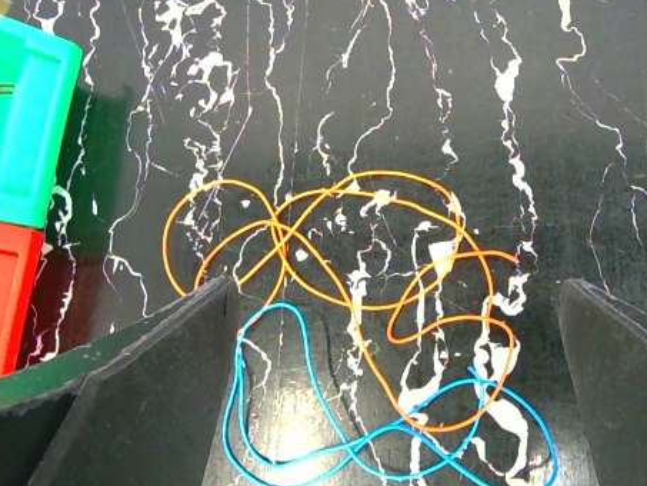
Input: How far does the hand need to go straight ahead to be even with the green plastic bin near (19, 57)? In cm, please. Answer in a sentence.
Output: To be level with the green plastic bin, the gripper must still advance 22.3 cm.
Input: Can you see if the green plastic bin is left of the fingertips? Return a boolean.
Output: True
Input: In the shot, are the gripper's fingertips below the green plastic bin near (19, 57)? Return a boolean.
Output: True.
